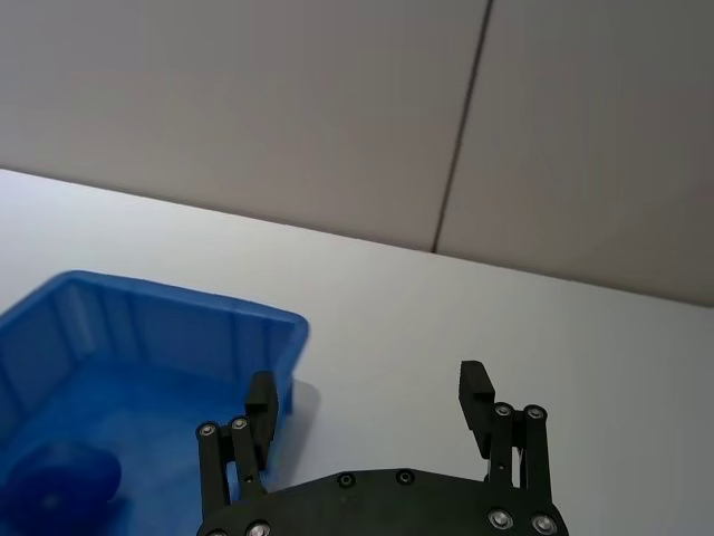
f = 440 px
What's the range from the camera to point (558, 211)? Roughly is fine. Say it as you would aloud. Four hundred sixty-five millimetres
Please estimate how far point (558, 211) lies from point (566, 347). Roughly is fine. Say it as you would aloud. One hundred forty-nine millimetres
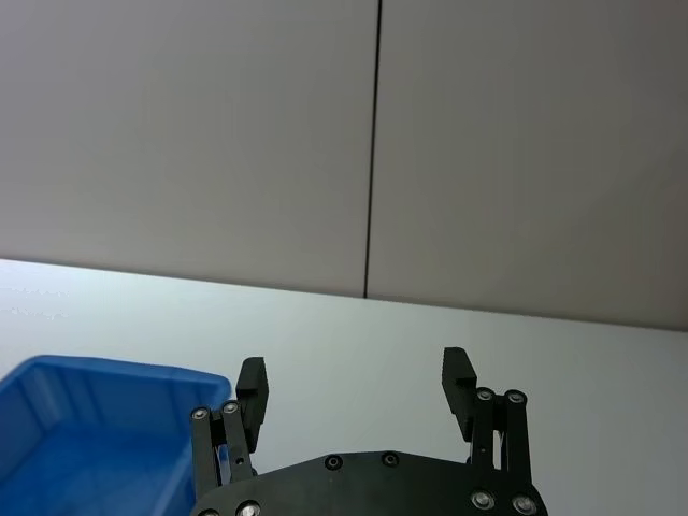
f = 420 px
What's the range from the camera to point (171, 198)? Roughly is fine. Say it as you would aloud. Five hundred forty-seven millimetres
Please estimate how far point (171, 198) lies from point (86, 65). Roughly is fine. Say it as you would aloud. One hundred seventy-four millimetres
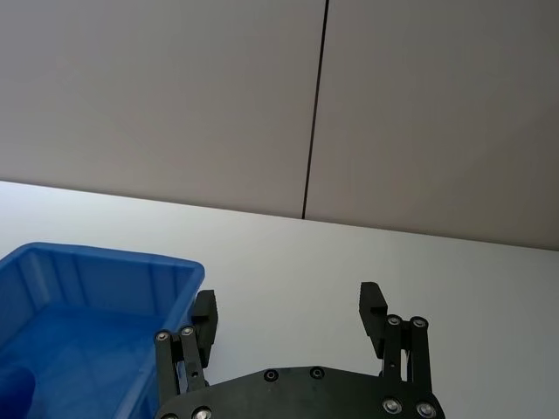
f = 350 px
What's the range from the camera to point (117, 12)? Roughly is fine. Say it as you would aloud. Four hundred fifty-five millimetres
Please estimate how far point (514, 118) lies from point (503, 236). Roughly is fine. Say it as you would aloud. One hundred eighty-nine millimetres
